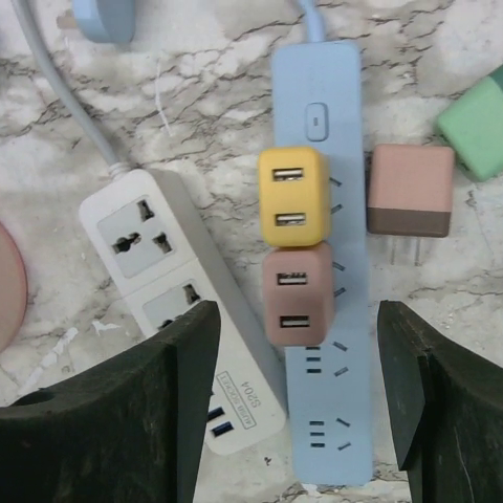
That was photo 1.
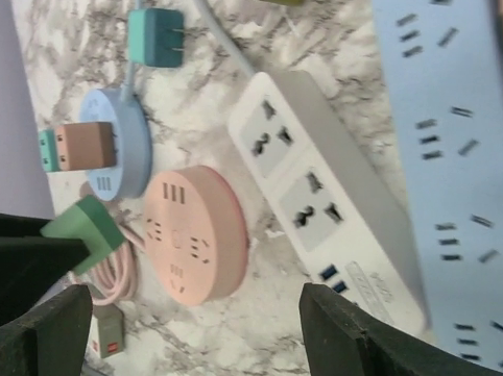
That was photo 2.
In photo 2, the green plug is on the left.
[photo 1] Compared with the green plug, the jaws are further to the left in the image.
